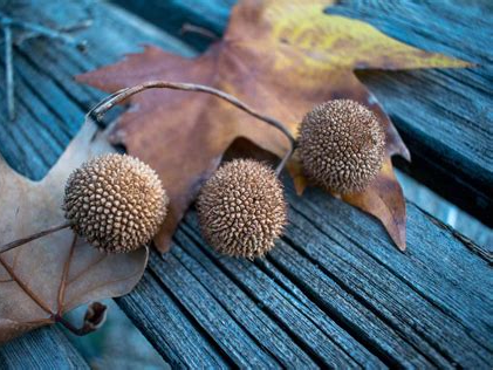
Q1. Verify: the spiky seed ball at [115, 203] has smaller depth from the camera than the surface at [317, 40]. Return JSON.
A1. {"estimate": true}

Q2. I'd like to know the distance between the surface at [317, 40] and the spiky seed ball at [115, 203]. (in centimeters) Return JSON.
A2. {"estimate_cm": 9.2}

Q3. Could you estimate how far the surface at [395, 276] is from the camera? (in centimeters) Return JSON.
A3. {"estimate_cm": 17.4}

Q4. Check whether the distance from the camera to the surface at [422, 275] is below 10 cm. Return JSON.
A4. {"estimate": false}

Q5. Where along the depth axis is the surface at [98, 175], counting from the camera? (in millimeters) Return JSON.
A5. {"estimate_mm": 173}

